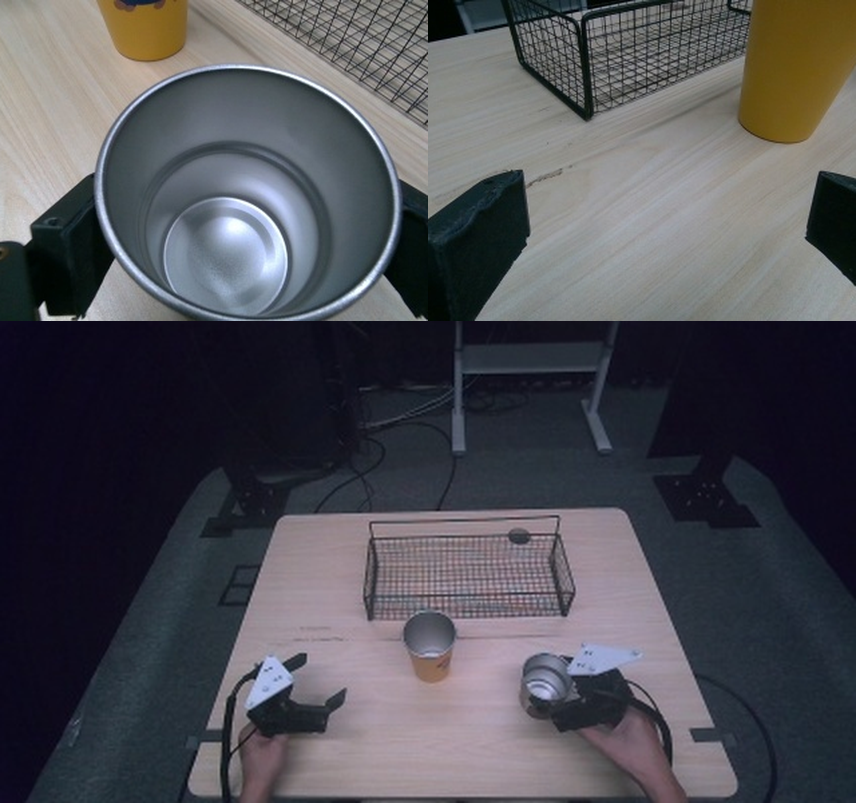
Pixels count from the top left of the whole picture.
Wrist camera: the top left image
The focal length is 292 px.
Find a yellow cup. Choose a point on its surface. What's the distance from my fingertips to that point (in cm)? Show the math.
Where the fingertips would meet: at (232, 177), depth: about 11.2 cm
Yellow cup: at (145, 26), depth: about 19.8 cm
Forward = object depth - fingertip depth = 19.8 - 11.2 = 8.6 cm
Right of the fingertips: about -5.3 cm
Down from the fingertips: about -9.9 cm
Total distance = sqrt(forward^2 + right^2 + down^2) = sqrt(8.6^2 + (-5.3)^2 + (-9.9)^2) = 14.1 cm
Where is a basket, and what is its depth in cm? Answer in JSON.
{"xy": [395, 54], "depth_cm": 24.0}
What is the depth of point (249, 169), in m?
0.12
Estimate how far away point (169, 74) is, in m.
0.22
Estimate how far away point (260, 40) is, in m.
0.24
